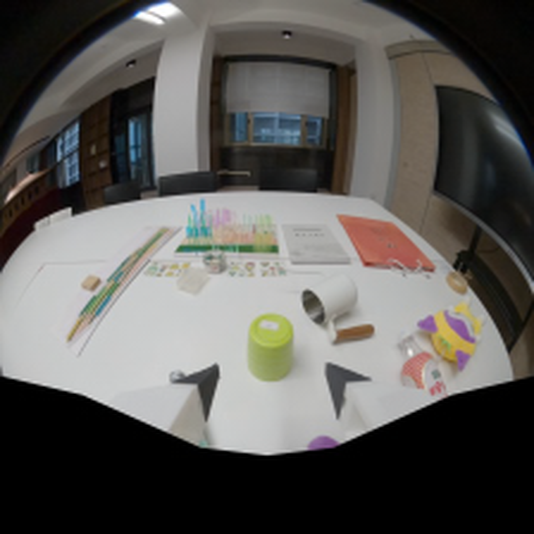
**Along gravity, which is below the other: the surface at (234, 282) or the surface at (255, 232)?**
surface at (234, 282)

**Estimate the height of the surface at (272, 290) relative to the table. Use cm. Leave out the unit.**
0.0

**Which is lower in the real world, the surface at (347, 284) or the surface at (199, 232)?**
surface at (199, 232)

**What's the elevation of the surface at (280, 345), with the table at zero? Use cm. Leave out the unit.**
8.9

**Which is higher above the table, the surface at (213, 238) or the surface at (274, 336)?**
surface at (274, 336)

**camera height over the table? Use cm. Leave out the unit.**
30.5

